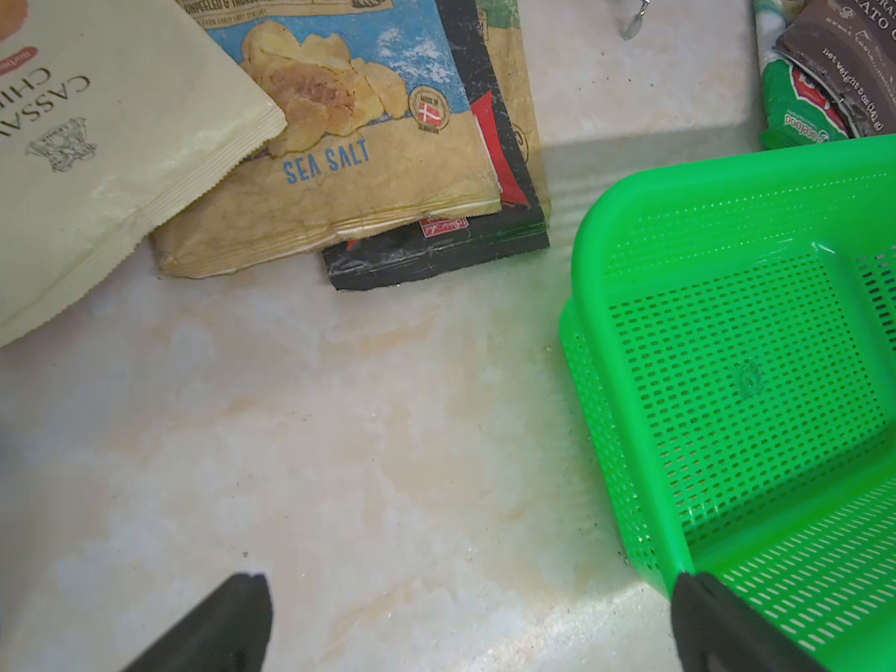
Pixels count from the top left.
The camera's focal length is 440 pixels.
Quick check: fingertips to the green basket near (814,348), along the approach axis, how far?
26 cm

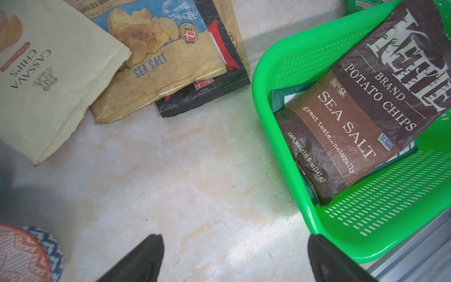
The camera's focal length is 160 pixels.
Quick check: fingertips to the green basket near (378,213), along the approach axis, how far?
9 cm

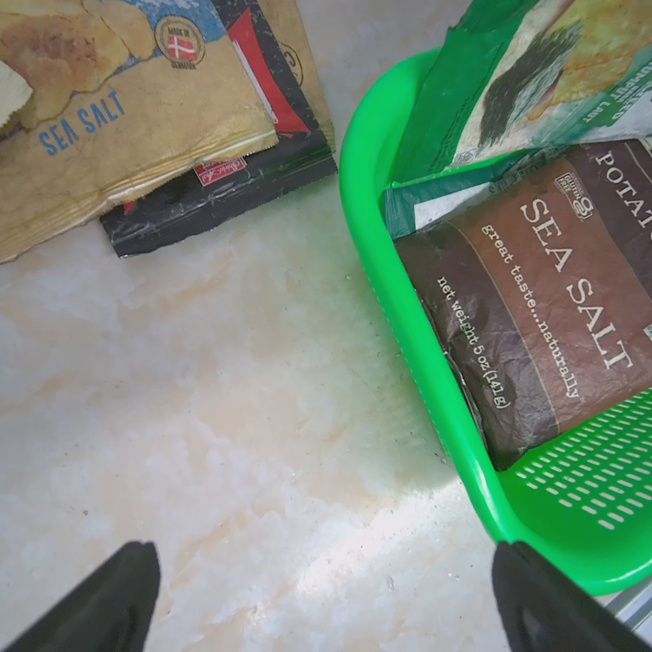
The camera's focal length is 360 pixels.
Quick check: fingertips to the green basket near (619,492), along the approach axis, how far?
9 cm

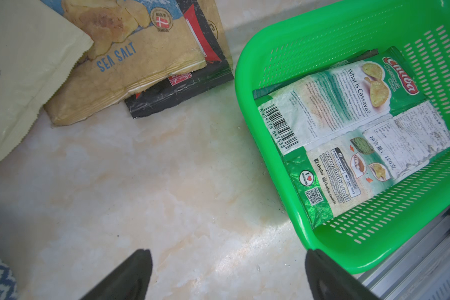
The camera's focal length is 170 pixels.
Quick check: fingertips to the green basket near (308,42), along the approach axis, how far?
18 cm

